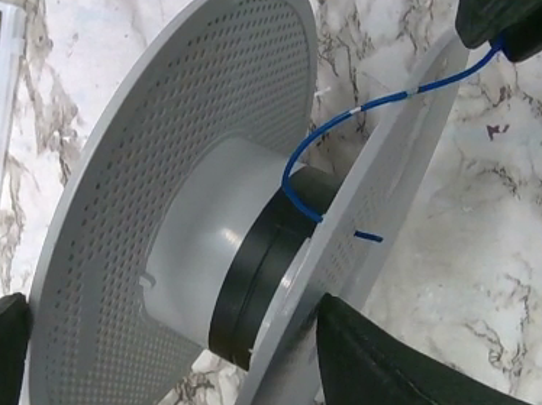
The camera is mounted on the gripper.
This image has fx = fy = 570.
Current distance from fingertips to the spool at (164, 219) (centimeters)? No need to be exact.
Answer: 3 cm.
